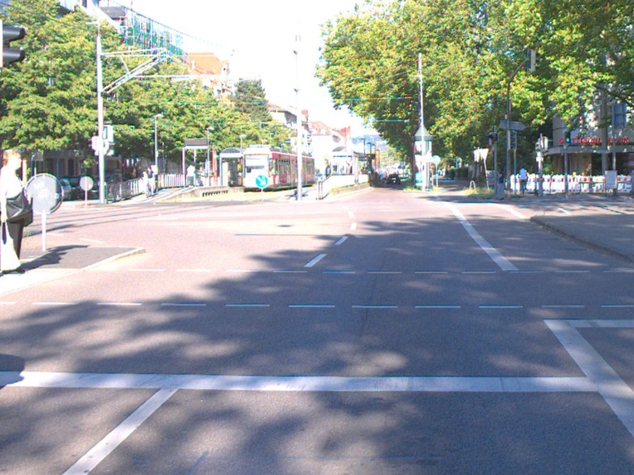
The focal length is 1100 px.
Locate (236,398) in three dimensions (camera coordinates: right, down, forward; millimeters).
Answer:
(-540, 1039, 7642)

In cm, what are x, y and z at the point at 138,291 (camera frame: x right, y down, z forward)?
(-218, 62, 1397)

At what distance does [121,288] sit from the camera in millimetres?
14351

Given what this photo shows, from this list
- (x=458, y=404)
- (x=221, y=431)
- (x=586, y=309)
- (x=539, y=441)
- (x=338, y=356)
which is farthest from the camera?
(x=586, y=309)

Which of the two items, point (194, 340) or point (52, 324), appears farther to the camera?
point (52, 324)

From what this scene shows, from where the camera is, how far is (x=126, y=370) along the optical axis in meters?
8.63

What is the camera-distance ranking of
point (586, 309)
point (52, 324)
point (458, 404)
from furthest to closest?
point (586, 309), point (52, 324), point (458, 404)

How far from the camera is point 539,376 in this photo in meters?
8.29

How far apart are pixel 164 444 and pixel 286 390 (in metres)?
1.55

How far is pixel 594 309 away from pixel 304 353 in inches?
160

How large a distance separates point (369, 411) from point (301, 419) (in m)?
0.44

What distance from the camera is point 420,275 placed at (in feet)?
51.8

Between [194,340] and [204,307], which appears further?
[204,307]

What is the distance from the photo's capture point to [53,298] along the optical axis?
13.2m

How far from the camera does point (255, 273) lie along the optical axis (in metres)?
16.4

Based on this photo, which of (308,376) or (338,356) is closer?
(308,376)

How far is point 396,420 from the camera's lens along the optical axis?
22.9 ft

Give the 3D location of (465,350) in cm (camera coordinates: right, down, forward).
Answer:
(127, 93, 941)

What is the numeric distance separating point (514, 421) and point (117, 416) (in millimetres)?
2491

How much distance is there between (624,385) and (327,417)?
90.5 inches

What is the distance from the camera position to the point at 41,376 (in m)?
8.44

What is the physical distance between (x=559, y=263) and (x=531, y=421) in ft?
37.1

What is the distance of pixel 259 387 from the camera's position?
8009 mm
